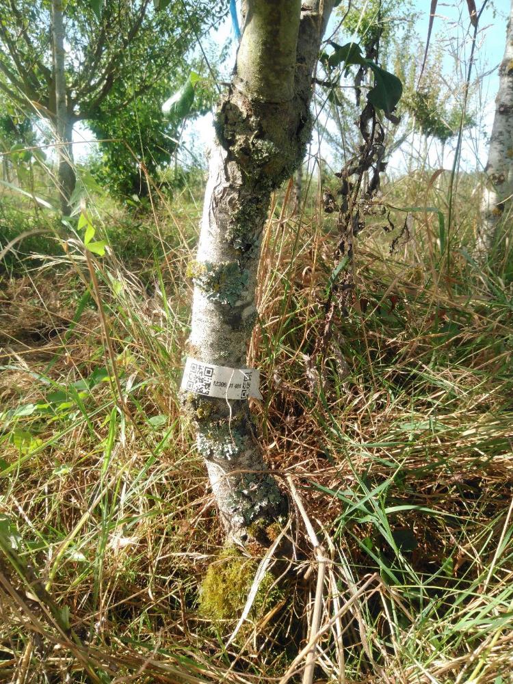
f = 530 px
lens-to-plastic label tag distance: 45.9 centimeters
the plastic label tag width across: 2.8 centimeters
